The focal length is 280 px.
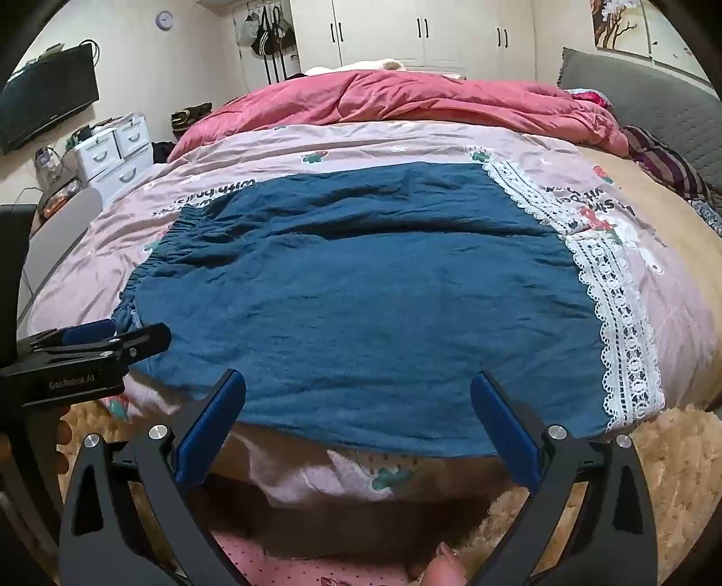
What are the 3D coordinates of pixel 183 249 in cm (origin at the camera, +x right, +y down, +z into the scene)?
(-19.0, -5.2, 25.5)

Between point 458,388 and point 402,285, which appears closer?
point 458,388

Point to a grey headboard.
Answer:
[654,99]

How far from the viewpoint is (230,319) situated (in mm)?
199

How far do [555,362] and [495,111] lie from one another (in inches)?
33.41

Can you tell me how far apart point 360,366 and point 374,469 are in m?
0.07

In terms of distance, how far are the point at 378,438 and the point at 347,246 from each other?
0.520 ft

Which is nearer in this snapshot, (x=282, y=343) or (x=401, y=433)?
(x=401, y=433)

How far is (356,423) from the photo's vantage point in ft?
0.50

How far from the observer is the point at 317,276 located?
21.5 centimetres

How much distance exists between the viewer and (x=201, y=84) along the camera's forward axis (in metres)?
1.80

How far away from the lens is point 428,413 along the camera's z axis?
15.0cm

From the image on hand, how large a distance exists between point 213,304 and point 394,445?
0.18 m

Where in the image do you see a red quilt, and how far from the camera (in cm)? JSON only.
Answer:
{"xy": [406, 99], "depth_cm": 70.6}

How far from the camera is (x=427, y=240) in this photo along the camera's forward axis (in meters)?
0.23

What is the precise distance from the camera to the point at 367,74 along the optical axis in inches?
28.73

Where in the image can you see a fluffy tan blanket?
[677, 450]

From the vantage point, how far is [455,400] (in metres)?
0.15

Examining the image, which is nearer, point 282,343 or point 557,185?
point 282,343

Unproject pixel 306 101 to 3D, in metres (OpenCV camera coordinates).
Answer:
(-0.170, -0.638, 0.729)
